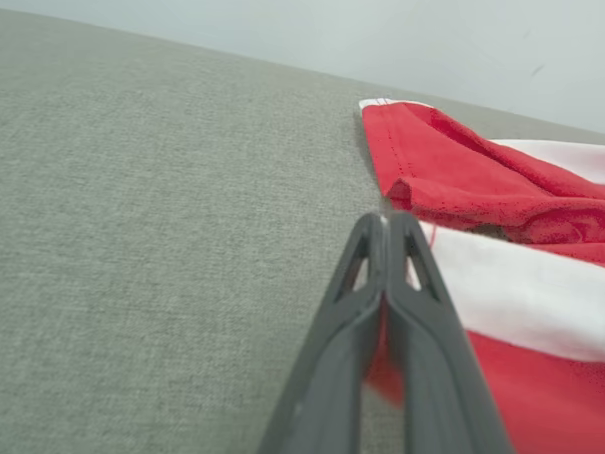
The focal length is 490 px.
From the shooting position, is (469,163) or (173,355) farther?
(469,163)

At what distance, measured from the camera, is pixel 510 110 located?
0.555 meters

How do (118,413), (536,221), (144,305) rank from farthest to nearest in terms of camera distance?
(536,221), (144,305), (118,413)

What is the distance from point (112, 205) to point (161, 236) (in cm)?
2.5

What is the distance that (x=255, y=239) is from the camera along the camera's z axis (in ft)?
0.660

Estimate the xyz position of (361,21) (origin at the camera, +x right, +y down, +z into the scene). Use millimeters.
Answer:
(60, -215, 493)

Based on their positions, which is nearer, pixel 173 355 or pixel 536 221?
pixel 173 355

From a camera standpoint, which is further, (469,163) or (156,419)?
(469,163)

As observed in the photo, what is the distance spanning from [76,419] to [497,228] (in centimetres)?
17.3

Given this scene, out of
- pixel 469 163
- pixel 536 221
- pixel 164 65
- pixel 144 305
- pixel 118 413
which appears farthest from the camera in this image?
pixel 164 65

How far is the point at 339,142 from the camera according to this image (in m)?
0.271

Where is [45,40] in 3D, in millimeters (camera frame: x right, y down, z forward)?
(-157, -114, 310)

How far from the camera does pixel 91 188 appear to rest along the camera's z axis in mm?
208

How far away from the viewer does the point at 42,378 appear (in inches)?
5.96

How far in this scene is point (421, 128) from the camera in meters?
0.267

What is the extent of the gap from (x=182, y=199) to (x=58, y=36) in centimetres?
18.9

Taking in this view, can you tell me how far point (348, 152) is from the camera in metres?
0.264

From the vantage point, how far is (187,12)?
0.490 metres

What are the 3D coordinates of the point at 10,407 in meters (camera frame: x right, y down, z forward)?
(-0.077, 0.048, 0.144)

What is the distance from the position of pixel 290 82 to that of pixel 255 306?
0.202 m

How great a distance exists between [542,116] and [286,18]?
0.329 metres

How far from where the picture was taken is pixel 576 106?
1.809ft

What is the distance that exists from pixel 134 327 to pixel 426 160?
155mm
